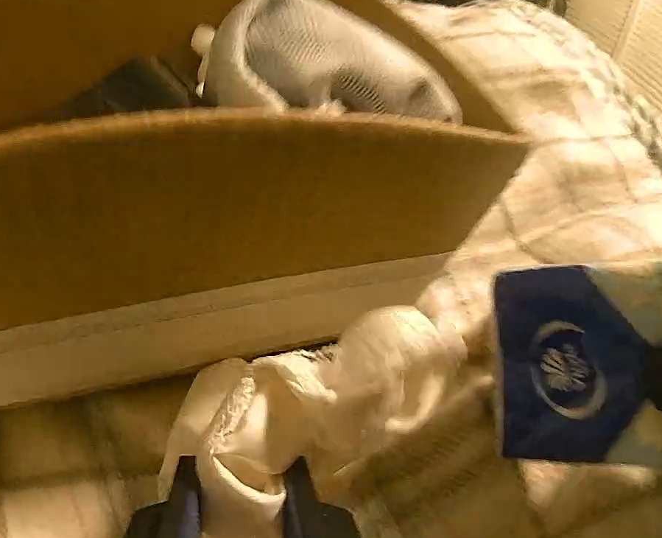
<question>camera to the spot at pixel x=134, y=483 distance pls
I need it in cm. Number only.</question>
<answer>12.8</answer>
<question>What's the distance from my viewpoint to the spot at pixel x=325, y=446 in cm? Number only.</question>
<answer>10.1</answer>
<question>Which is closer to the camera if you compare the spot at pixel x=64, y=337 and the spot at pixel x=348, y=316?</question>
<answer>spot at pixel x=64, y=337</answer>
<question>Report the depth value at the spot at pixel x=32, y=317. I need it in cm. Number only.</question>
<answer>8.2</answer>
